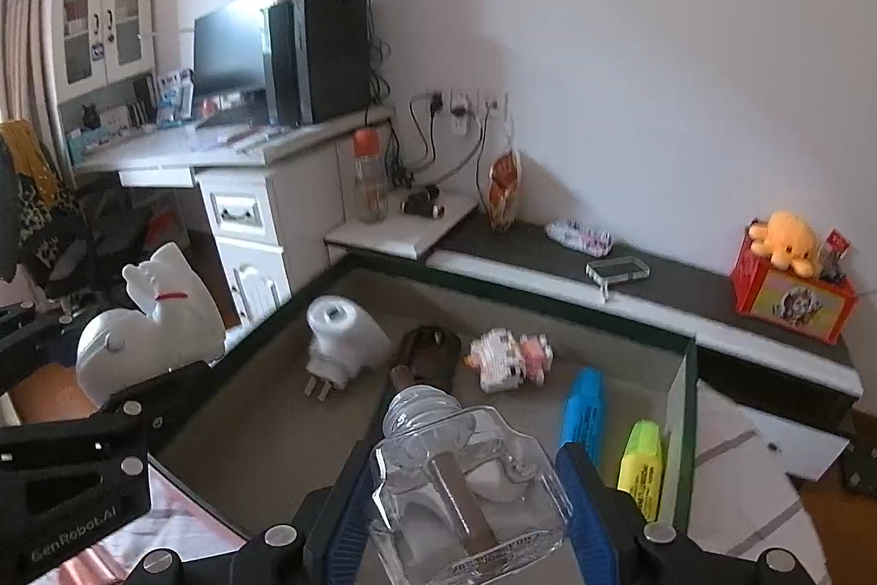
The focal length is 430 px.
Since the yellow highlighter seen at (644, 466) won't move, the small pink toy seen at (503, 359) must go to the right in the image to meet it.
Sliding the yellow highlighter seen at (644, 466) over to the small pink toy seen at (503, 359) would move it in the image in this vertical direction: up.
